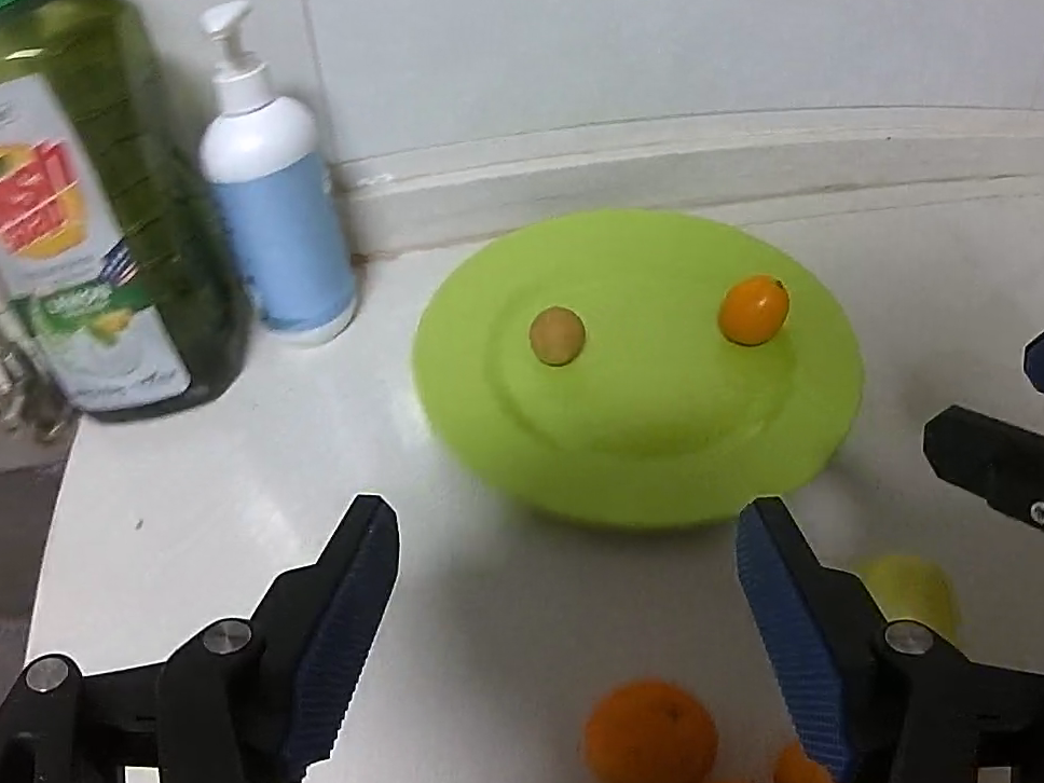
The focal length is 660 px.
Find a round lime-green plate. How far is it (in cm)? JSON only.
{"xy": [668, 422], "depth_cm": 30.4}
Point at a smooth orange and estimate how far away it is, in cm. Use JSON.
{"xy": [757, 304], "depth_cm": 31.9}
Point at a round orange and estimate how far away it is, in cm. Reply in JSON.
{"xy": [649, 742], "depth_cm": 17.2}
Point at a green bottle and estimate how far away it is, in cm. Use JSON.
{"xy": [92, 217], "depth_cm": 22.9}
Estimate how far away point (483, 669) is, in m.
0.22
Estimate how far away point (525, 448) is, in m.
0.28
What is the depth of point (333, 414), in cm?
31.6
